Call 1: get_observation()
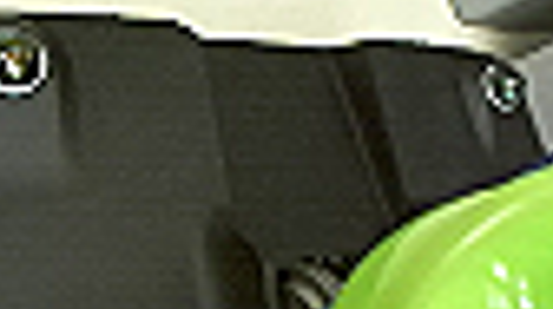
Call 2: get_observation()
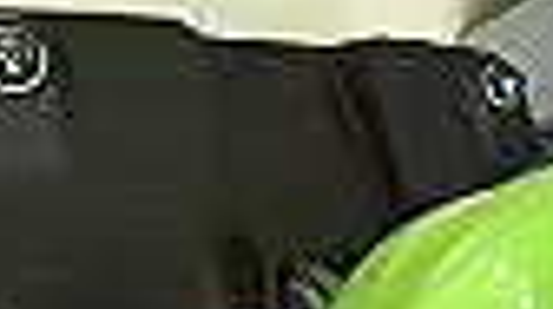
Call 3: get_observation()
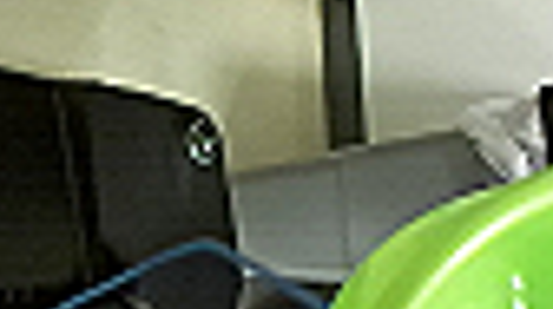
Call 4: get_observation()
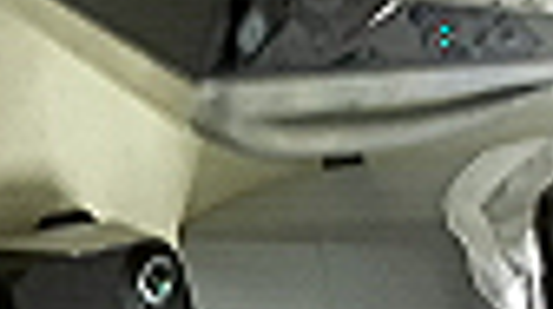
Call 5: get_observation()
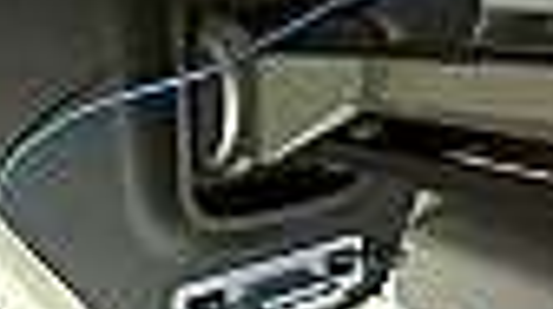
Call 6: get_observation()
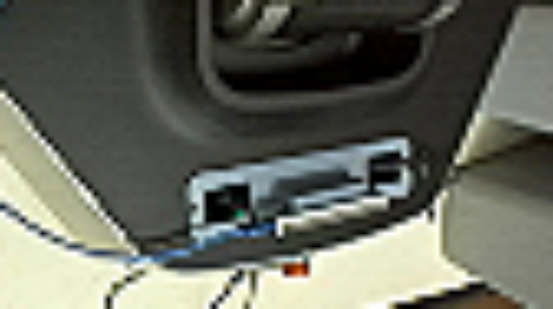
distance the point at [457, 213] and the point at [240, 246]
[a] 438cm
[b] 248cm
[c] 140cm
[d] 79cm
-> [d] 79cm
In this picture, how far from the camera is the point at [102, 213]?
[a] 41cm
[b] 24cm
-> [a] 41cm
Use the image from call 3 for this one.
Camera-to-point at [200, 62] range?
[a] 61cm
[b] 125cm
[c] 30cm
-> [b] 125cm
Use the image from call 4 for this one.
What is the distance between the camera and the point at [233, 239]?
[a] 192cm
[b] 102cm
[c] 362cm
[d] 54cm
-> [b] 102cm
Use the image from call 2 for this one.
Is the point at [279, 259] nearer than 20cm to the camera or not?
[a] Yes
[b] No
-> [b] No
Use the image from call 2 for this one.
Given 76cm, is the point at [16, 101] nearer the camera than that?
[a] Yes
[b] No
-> [a] Yes
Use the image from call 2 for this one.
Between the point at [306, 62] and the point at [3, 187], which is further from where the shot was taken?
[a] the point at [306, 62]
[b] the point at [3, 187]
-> [a] the point at [306, 62]
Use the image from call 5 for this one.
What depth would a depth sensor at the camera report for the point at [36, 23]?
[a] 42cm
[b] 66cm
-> [a] 42cm
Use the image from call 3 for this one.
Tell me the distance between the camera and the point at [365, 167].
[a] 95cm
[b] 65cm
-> [a] 95cm
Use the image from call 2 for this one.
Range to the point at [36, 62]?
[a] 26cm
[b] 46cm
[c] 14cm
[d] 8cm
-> [b] 46cm
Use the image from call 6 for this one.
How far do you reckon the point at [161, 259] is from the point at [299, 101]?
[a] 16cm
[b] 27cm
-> [a] 16cm
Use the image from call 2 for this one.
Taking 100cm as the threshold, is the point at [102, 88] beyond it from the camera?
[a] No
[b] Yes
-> [a] No
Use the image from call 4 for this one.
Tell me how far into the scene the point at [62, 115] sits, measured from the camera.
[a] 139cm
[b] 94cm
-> [b] 94cm
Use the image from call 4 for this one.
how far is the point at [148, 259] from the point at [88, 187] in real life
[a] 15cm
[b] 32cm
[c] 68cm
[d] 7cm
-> [b] 32cm
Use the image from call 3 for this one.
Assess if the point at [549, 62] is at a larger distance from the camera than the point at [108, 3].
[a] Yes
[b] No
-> [a] Yes
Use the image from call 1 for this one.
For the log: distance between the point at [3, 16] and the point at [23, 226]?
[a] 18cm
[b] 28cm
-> [a] 18cm
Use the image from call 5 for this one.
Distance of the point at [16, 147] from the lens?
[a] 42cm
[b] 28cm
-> [a] 42cm
